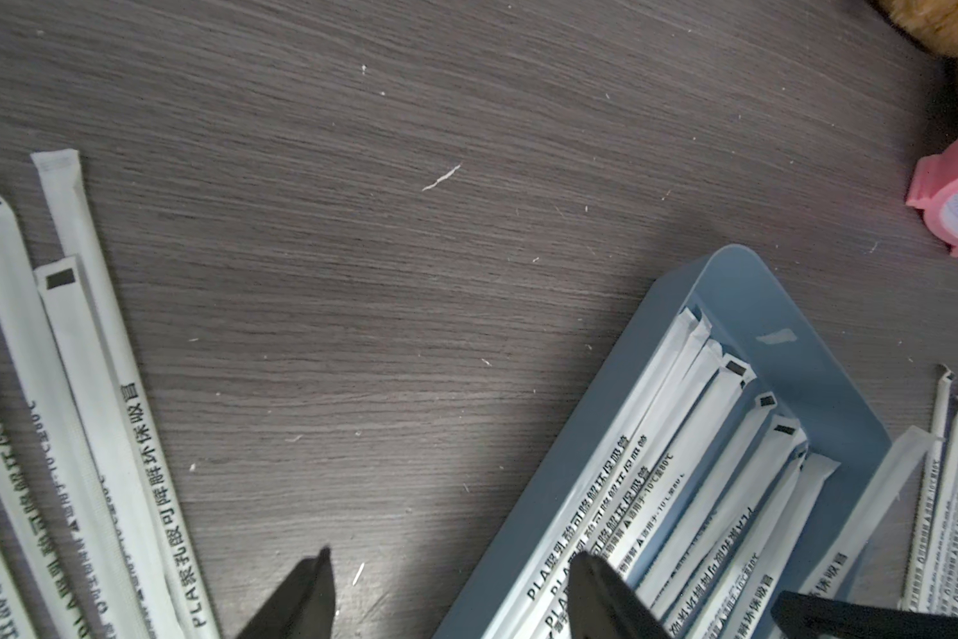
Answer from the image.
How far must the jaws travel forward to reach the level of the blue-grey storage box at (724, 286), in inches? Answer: 6.2
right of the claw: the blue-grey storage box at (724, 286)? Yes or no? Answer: Yes.
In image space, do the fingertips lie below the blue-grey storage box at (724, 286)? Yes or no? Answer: Yes.
